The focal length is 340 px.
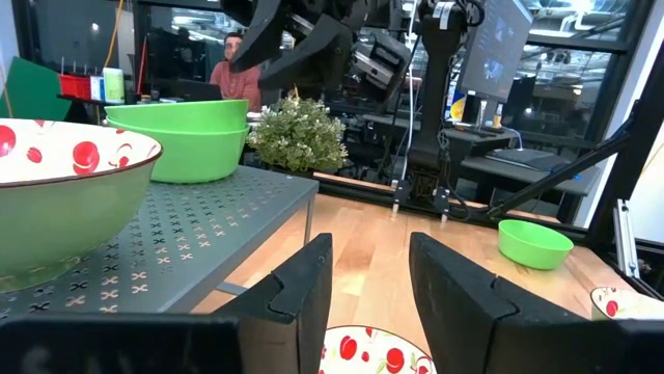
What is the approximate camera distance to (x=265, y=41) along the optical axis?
0.837 feet

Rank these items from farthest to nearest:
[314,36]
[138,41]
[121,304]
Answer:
[138,41] > [314,36] > [121,304]

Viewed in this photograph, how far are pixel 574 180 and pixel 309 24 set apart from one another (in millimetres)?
867

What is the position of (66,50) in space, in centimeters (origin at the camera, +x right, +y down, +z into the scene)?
(-274.3, -143.8, 339.7)

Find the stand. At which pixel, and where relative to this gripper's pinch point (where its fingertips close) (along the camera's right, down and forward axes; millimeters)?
(177,261), offset (-95, 19, 71)

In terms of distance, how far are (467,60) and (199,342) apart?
1.159 metres

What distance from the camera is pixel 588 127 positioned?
94.16 inches

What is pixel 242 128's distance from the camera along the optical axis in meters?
0.320

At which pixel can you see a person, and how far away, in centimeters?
(233,87), 240.1 centimeters

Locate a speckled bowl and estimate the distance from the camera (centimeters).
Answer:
(363, 351), 25.8 centimeters

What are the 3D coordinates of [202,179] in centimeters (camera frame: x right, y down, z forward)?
(-11.6, -1.0, 29.5)

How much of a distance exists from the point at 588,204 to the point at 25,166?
103.5 cm

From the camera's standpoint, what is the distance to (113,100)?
221.2cm

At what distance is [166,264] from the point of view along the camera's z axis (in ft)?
0.577

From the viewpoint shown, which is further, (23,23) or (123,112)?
(23,23)

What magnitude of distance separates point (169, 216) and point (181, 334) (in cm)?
21.7

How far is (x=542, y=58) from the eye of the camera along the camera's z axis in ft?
7.948

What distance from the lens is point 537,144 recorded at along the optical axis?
2578mm

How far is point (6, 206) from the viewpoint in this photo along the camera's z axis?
0.125 metres

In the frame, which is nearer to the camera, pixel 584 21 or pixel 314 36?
pixel 314 36
